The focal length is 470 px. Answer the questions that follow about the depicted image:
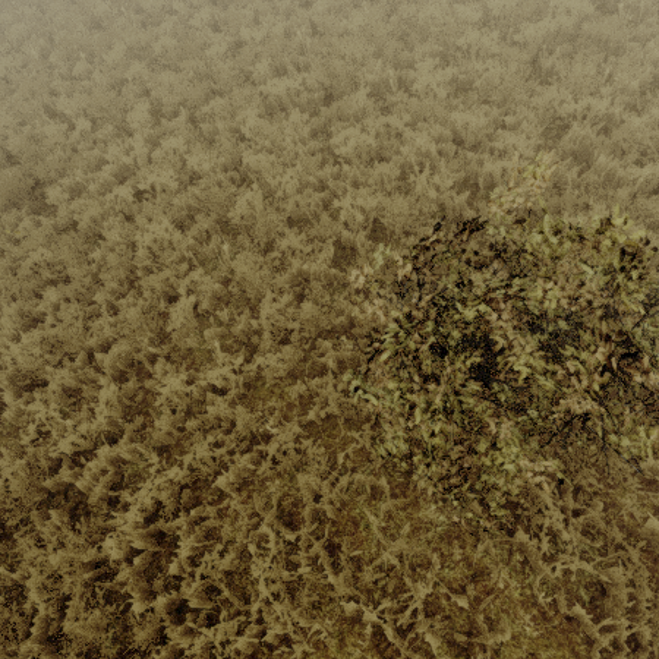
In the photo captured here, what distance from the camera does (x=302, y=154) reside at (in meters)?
6.86

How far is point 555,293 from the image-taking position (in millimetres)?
2452

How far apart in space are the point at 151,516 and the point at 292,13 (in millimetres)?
9015

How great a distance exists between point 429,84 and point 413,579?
6.38 metres

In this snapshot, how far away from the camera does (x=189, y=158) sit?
6881mm

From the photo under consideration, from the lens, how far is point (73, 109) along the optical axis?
8.36 m

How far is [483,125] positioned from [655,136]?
2133 millimetres

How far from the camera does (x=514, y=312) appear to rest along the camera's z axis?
8.59 ft

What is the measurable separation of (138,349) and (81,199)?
309 cm

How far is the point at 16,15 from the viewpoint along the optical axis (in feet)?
34.8

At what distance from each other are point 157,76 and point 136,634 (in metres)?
8.67

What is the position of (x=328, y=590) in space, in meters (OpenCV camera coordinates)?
(-0.03, 2.34, 4.50)

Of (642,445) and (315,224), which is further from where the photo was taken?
(315,224)

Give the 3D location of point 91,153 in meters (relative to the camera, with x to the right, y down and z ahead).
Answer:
(-4.16, -3.08, 7.64)

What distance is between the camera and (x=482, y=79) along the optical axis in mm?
6891

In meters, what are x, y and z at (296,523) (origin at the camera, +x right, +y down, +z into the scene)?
(-0.35, 1.88, 4.79)

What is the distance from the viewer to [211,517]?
4922 millimetres

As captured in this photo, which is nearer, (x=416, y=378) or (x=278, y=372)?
(x=416, y=378)

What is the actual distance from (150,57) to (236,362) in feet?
25.1

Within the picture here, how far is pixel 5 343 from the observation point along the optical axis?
595 cm

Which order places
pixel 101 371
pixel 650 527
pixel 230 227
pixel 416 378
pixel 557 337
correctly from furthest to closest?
pixel 230 227
pixel 101 371
pixel 650 527
pixel 557 337
pixel 416 378

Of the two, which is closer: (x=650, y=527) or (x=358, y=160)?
(x=650, y=527)

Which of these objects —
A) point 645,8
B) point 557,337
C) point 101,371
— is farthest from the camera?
point 645,8
